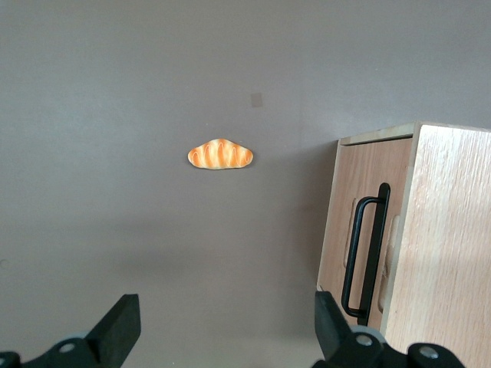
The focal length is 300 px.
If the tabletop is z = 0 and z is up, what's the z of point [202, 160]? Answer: 33mm
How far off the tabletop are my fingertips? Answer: 495mm
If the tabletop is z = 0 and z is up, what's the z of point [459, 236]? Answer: 327mm
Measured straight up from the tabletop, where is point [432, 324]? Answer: 326mm
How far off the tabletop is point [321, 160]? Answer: 0mm
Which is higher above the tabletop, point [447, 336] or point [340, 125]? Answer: point [447, 336]
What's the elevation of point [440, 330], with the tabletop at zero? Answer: 326mm
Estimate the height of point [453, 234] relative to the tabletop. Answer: 327mm
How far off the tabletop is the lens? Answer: 653mm
